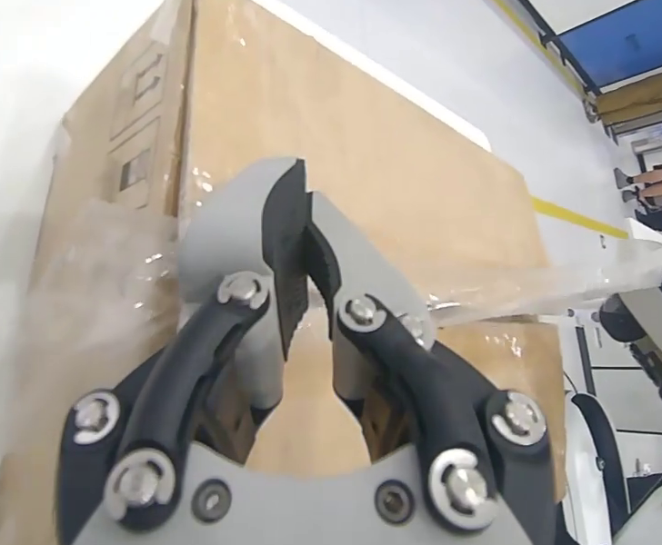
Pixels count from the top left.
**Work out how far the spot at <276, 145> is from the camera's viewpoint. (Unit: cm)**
Approx. 16.2 cm.

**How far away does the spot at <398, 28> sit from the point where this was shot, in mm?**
Approx. 1752 mm.

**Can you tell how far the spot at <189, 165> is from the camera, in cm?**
Approx. 13.2 cm.

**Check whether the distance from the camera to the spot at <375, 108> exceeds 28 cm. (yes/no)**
No.

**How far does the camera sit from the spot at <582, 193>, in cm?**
Approx. 356.0 cm.

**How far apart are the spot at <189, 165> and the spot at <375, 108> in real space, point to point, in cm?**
Approx. 10.3 cm.

